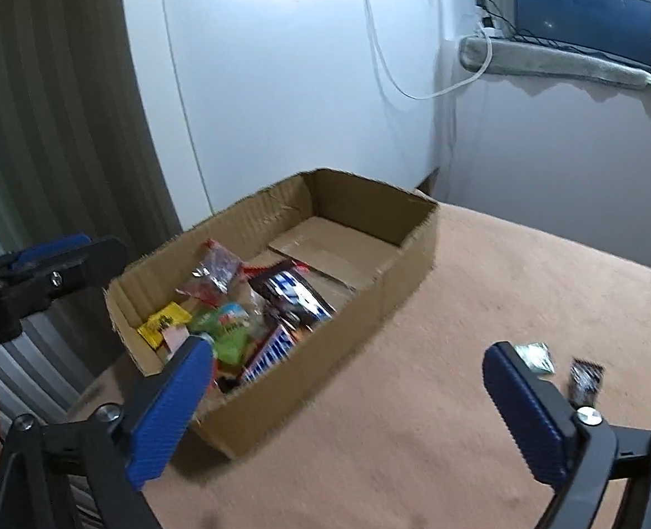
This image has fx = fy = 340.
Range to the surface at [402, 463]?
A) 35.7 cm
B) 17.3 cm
B)
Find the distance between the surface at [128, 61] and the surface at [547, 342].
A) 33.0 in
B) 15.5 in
B)
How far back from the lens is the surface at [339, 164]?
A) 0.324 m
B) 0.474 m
B)
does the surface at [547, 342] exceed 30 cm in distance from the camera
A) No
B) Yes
A)
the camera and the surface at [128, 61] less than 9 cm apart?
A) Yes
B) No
B)
